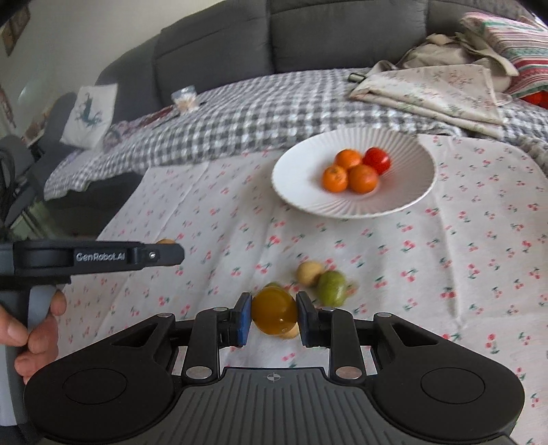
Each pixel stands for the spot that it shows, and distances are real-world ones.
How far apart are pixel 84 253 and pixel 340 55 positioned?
914 millimetres

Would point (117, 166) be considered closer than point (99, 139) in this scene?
Yes

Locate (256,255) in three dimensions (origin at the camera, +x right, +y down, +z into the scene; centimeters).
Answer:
(-2.1, 2.2, 29.9)

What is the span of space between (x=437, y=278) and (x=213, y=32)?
115.5 cm

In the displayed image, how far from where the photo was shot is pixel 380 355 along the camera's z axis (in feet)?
0.241

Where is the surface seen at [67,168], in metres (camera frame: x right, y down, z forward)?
(-1.044, -0.342, 0.945)

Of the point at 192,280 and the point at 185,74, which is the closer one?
the point at 192,280

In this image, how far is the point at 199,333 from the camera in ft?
0.252

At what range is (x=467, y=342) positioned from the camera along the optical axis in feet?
0.517

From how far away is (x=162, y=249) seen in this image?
0.180 meters

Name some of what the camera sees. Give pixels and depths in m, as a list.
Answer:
- white plate (301,191): 0.319 m
- red fruit (376,160): 0.308 m
- green fruit (331,287): 0.219 m
- yellow-orange fruit (274,309): 0.125 m
- tan fruit (308,272): 0.241 m

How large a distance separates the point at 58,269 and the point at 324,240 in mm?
256

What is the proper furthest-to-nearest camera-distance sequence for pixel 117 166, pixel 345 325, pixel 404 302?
pixel 117 166 > pixel 404 302 > pixel 345 325

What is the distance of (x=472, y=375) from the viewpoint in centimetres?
4.4

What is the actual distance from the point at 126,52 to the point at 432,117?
1.567 meters

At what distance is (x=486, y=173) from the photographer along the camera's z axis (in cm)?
27.0

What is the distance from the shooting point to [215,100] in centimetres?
71.5

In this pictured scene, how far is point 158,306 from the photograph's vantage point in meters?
0.283
